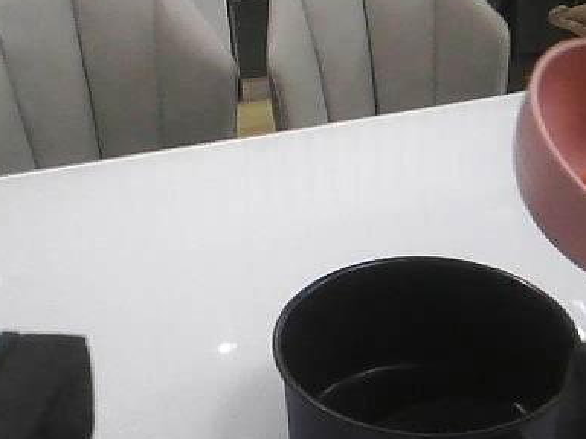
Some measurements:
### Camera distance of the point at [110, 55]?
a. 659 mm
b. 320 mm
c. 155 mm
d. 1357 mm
d.

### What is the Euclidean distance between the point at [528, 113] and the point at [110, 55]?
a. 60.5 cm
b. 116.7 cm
b.

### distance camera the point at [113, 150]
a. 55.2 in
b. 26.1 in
a.

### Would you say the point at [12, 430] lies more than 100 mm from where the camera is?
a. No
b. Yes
a.

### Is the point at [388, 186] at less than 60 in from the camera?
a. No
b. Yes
b.

